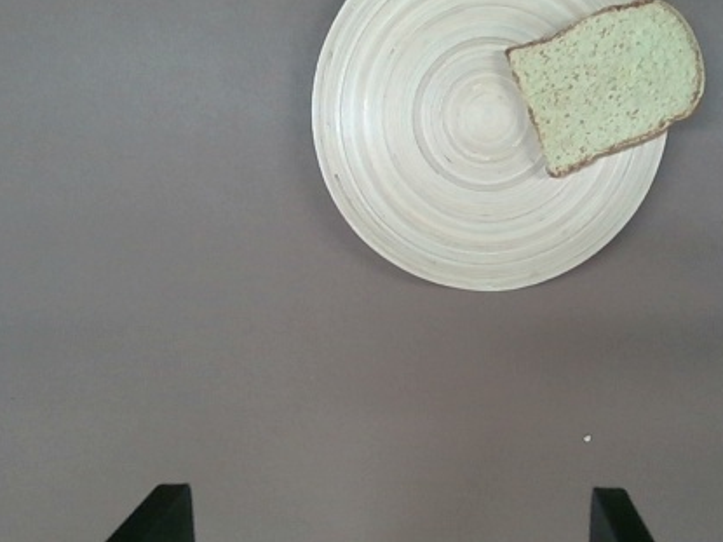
Q: Checking: how far is the spot at pixel (417,189) from my camera right now? Roughly is fine.
A: Roughly 0.61m.
Q: Depth of the spot at pixel (159,359) from the viewer? Roughly is fine.
A: Roughly 0.69m.
Q: Report the depth value at the spot at pixel (565,65). Roughly is fine.
A: Roughly 0.55m.
Q: What's the camera depth reading for the spot at pixel (614,6)? Roughly is fine.
A: Roughly 0.52m.
Q: Checking: how far is the spot at pixel (241,178) from my camera right now? Roughly is fine.
A: Roughly 0.65m.
Q: Straight-line distance, the spot at pixel (241,178) to the spot at pixel (614,6)? Roughly is fine.
A: Roughly 0.36m.
Q: Camera distance of the spot at pixel (579,311)? Roughly is fine.
A: Roughly 0.62m.
